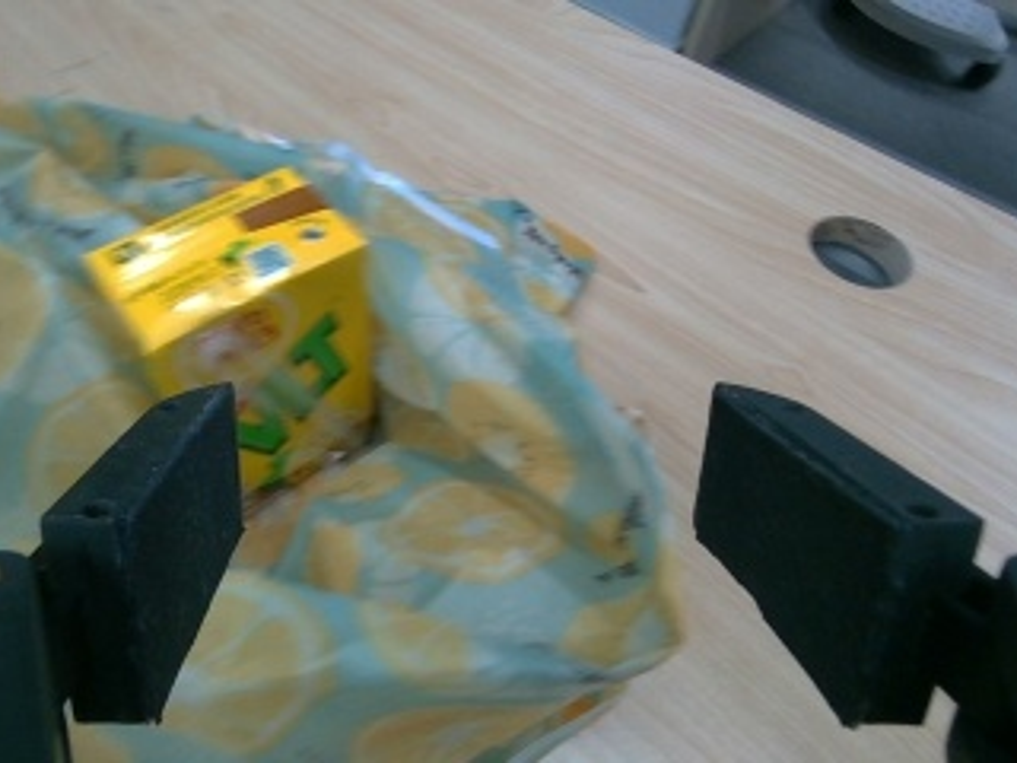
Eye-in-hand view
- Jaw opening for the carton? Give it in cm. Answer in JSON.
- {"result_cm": 6.3}
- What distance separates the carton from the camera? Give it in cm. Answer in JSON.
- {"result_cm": 17.2}
